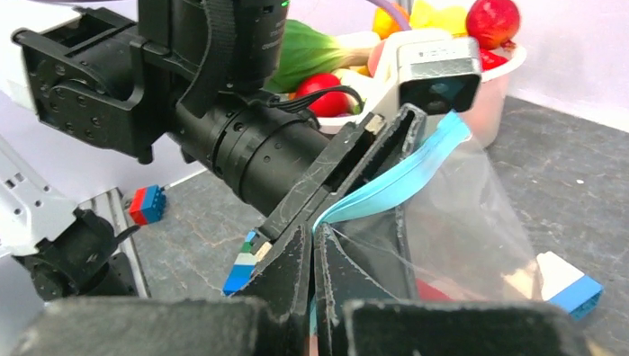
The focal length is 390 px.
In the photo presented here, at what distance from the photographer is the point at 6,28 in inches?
8.53

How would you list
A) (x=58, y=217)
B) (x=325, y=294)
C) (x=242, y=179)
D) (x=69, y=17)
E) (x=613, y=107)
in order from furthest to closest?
(x=613, y=107) → (x=58, y=217) → (x=69, y=17) → (x=242, y=179) → (x=325, y=294)

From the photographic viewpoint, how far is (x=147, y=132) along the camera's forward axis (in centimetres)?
22.6

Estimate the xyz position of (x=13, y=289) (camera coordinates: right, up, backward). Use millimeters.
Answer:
(-447, -165, -571)

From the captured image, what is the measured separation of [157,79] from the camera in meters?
0.215

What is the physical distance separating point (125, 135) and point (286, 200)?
0.354 ft

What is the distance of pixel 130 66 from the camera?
0.738ft

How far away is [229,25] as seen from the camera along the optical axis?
17.7cm

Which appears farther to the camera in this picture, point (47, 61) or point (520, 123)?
point (520, 123)

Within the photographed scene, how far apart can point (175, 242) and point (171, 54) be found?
0.439 meters

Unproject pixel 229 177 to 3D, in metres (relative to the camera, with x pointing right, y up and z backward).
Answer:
(-0.046, 0.000, -0.214)

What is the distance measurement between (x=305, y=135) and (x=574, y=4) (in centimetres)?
61.5

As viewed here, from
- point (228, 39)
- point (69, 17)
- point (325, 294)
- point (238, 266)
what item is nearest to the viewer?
point (325, 294)

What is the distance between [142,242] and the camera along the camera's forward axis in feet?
1.976

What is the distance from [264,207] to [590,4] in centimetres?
64.0

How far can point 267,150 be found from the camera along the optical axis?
0.202m

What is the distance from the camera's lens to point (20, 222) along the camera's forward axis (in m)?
0.373

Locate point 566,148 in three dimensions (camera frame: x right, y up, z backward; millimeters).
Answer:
(378, 44, -577)

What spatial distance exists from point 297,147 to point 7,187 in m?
0.324

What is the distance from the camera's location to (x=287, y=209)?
17.7 cm

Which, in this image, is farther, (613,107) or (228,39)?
(613,107)

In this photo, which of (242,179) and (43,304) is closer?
(242,179)
